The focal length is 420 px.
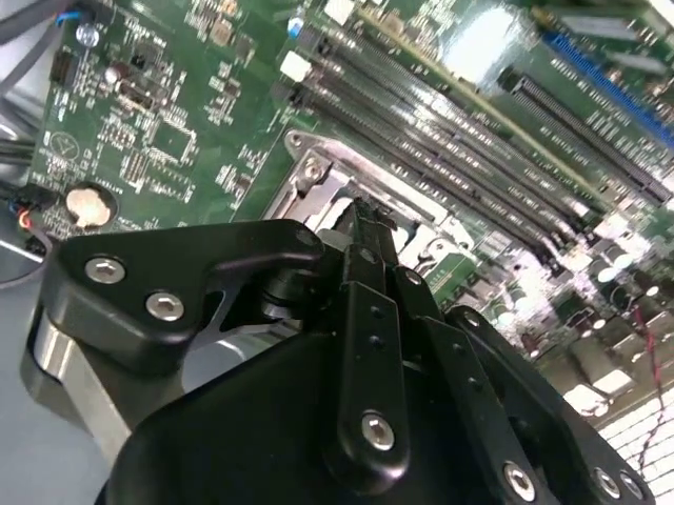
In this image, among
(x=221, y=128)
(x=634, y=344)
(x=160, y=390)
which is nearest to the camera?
(x=160, y=390)

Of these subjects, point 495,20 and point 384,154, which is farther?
point 384,154

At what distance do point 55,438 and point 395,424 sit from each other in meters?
0.34

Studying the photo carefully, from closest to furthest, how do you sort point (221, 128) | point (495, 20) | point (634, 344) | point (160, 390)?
point (160, 390) < point (495, 20) < point (221, 128) < point (634, 344)

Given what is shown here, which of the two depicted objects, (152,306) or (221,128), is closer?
(152,306)

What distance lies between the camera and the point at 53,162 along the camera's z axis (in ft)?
0.61

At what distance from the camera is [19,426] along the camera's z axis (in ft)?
0.98

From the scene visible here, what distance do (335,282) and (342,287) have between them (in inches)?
0.48

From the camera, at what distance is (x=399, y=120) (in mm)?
169

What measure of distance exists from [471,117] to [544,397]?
113 mm

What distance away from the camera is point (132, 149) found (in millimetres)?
183

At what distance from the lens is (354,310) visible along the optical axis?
88mm

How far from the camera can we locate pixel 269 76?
0.537ft

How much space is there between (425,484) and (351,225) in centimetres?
9.2

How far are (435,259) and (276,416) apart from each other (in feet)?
0.49

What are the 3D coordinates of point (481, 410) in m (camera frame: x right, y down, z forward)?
(0.027, 0.029, 0.076)

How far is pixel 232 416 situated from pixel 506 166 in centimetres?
15.9

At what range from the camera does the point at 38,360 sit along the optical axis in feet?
0.24

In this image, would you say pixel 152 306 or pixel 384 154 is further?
pixel 384 154

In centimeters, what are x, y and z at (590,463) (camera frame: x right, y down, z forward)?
(4.9, 4.1, 8.0)

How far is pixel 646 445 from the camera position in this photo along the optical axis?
19.8 cm

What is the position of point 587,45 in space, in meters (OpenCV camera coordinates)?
(0.083, -0.068, 0.136)

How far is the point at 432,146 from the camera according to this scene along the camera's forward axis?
0.17 m
